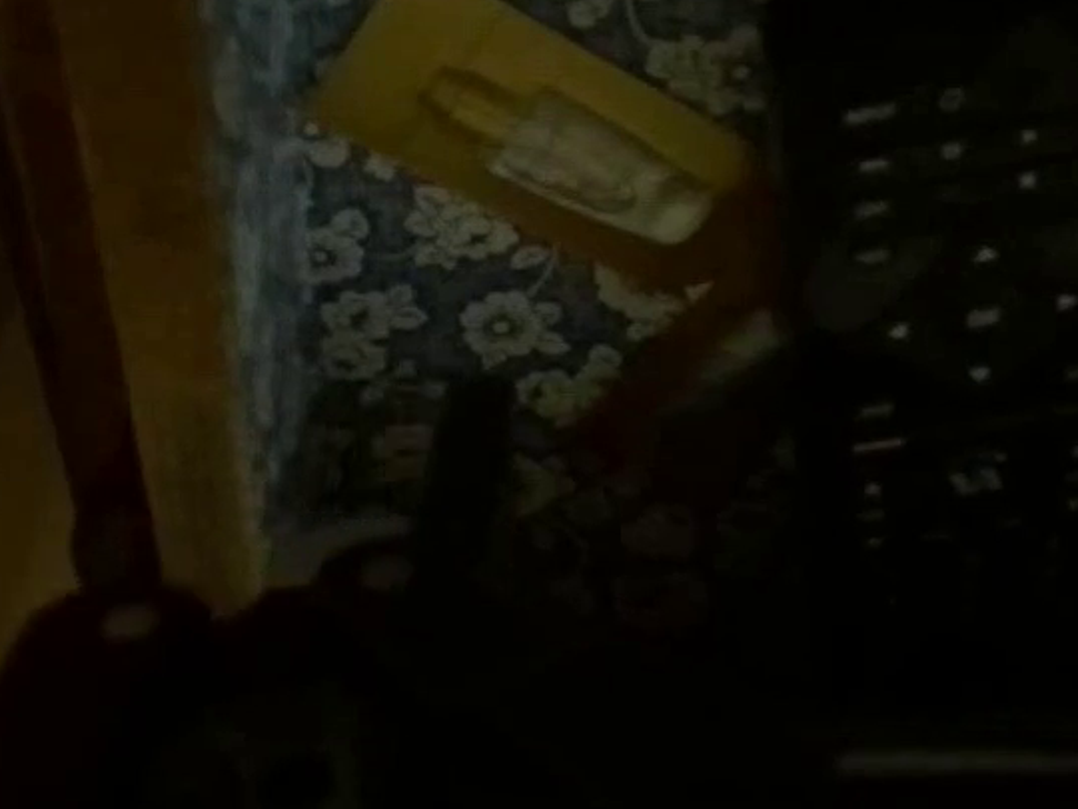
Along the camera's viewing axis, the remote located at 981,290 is 20.4 centimeters out.
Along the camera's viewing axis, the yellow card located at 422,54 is 20.0 centimeters out.
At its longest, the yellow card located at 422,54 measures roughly 7.1 centimeters.
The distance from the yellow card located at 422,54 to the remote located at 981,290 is 8.4 centimeters.
